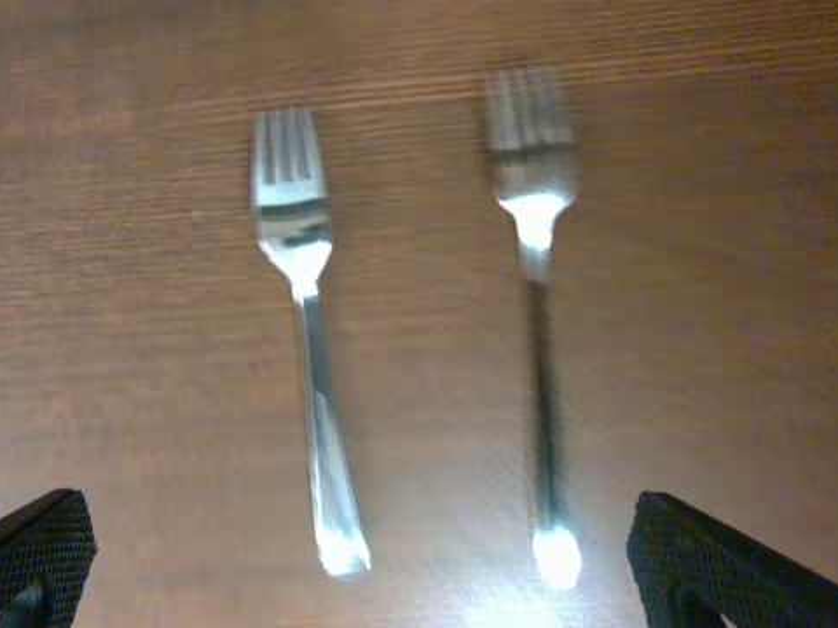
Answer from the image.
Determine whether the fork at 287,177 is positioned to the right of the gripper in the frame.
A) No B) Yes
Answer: A)
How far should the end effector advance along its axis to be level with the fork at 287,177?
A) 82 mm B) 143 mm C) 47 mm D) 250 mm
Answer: B)
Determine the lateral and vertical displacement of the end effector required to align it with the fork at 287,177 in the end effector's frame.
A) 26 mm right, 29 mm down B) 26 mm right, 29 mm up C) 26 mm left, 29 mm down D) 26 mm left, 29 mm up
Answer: D)
